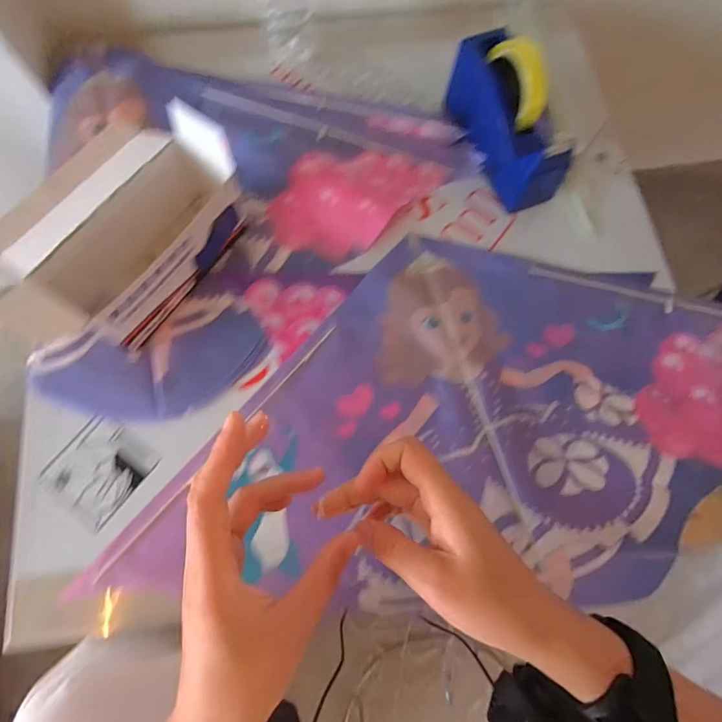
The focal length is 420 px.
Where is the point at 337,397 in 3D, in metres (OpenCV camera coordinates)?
(-0.027, 0.042, 0.490)

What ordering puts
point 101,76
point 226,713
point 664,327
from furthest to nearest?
point 101,76 > point 664,327 > point 226,713

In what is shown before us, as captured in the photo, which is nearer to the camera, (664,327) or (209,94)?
(664,327)

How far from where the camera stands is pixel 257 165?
58.2 centimetres

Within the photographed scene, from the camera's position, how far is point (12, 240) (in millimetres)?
440

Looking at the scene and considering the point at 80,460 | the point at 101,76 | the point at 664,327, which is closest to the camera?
the point at 80,460

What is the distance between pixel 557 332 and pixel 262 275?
1.228ft

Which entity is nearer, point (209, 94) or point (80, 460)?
point (80, 460)

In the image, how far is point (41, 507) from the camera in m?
0.449

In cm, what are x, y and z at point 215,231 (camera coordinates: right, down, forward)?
(-16.6, -14.8, 48.3)

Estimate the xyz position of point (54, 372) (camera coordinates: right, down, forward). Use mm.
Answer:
(-351, 13, 485)

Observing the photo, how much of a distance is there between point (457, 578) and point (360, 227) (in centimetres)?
43.3

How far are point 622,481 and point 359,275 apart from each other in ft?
1.253

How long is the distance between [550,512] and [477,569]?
27.7 centimetres

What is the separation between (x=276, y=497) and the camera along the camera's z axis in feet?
0.840

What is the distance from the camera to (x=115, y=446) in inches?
18.50

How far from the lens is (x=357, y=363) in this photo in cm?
49.9

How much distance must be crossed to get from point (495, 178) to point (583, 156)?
13.9 cm

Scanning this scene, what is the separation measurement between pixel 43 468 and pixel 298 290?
0.342 meters

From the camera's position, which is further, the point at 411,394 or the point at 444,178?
the point at 444,178

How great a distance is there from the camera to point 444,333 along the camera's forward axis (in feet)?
1.681

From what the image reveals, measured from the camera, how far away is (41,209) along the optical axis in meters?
0.453

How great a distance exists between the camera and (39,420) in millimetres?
470
